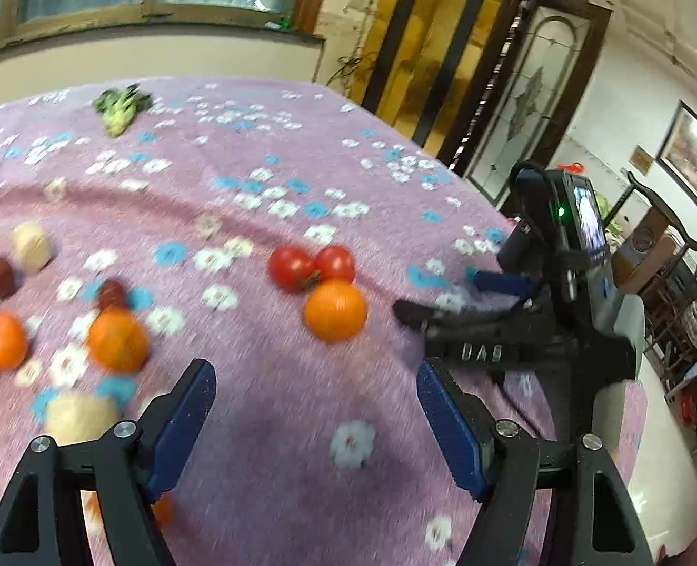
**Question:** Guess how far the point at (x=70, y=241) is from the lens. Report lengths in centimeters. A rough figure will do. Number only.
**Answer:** 17

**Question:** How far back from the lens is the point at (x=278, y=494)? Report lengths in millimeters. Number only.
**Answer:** 124

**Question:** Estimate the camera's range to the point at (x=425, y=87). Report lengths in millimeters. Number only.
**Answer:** 1251

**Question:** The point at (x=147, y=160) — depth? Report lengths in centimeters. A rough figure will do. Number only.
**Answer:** 27

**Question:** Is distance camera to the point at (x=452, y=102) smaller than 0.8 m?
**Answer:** no

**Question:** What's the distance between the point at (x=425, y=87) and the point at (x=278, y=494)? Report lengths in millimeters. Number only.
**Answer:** 1544

